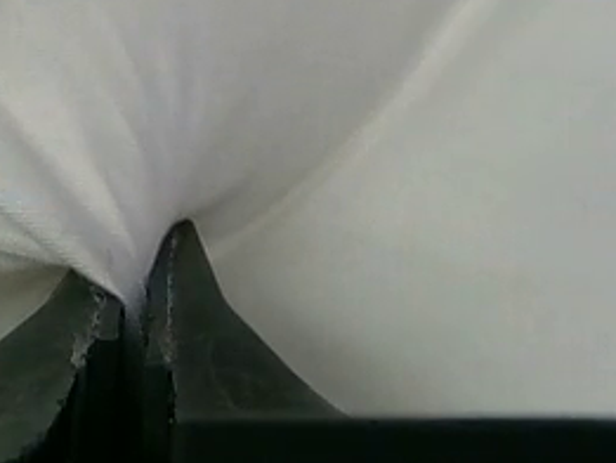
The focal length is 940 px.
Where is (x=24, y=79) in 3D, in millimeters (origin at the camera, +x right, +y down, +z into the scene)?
(-38, -20, 120)

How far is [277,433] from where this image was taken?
0.115ft

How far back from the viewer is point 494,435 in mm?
36

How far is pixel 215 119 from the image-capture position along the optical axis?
0.470ft

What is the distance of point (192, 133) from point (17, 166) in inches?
1.16

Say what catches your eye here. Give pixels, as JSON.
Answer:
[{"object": "pillow", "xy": [485, 24]}]

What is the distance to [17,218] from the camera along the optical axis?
11.6 centimetres

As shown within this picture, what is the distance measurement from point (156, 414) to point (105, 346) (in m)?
0.02

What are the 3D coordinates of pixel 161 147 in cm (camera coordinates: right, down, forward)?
(-2.1, -1.2, 13.1)

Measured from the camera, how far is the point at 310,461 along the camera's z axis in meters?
0.04

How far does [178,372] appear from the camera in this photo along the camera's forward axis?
0.09 m

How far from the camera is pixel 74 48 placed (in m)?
0.12

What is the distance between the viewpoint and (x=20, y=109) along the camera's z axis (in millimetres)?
119
